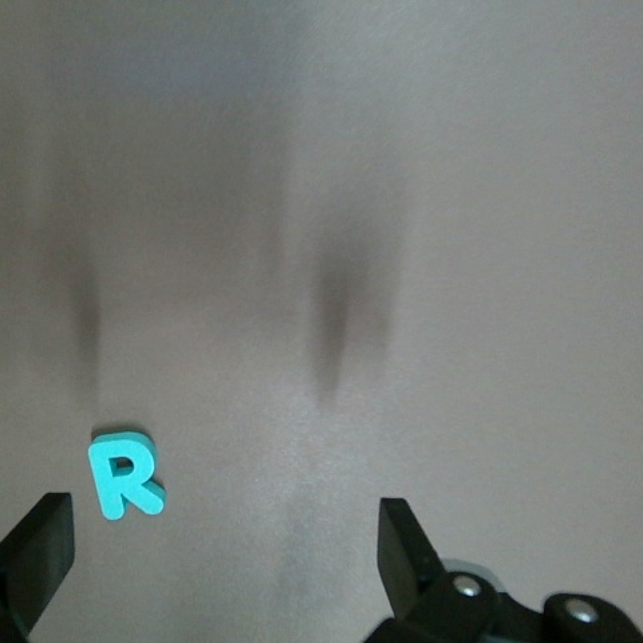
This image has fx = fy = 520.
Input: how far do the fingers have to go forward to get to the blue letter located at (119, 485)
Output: It's 41 millimeters.
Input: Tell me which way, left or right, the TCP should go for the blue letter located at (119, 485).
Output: Hmm, left.
